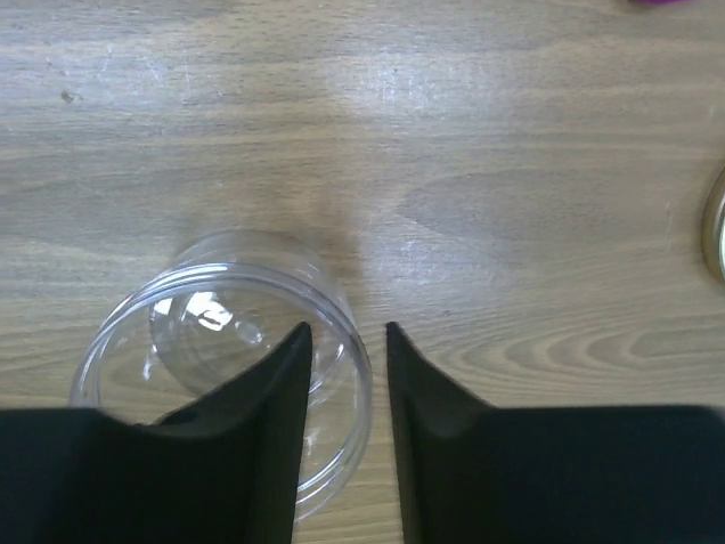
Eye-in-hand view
Q: Order the point at [703, 414] and the point at [130, 67] by distance to the camera: which is closest?
A: The point at [703, 414].
Q: Please determine how far apart the point at [47, 39] and the point at [532, 50] are. [centimeters] No need to be exact.
A: 17 cm.
Q: How far is the point at [263, 224] located from the point at [486, 151]? [centimeters] No need to be exact.
A: 9 cm.
Q: Please report the distance between the lens and the point at [532, 50]. [centimeters] No need to be exact.
A: 16 cm.
